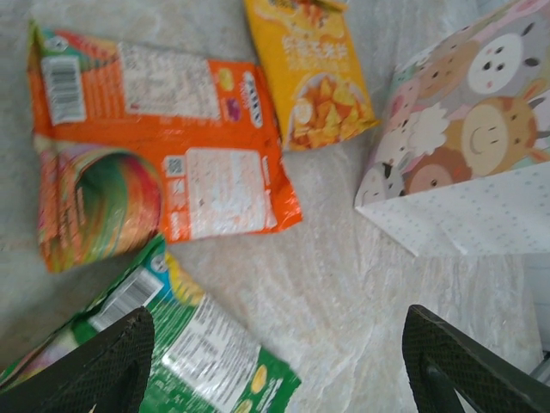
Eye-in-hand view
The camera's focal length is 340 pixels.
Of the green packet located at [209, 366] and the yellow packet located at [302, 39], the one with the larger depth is the yellow packet.
